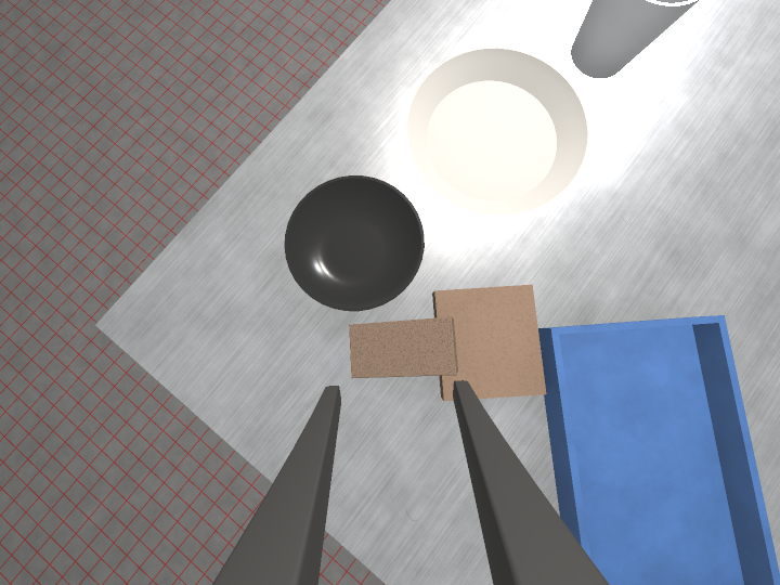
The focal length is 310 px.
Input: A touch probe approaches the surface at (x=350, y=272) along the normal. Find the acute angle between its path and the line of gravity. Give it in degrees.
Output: 0°
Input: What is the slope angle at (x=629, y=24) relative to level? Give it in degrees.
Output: 81°
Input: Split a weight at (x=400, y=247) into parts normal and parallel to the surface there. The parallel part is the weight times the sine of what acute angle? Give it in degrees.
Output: 29°
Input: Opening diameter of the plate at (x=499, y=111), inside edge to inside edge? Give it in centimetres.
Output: 19.1 centimeters
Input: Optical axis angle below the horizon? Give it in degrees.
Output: 82°
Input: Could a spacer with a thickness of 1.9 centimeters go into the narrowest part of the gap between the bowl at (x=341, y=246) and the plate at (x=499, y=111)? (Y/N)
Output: Y
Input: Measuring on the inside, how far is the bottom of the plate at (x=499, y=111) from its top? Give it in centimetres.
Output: 2.0 centimeters
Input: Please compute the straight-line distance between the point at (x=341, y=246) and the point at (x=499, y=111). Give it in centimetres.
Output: 23.8 centimeters
